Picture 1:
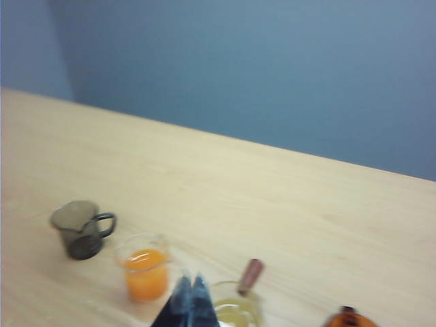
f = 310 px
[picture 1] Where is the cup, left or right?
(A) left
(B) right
A
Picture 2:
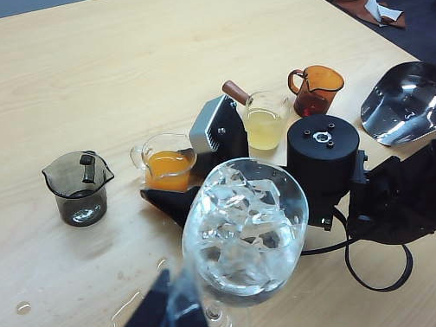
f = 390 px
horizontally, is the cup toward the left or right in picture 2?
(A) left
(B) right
B
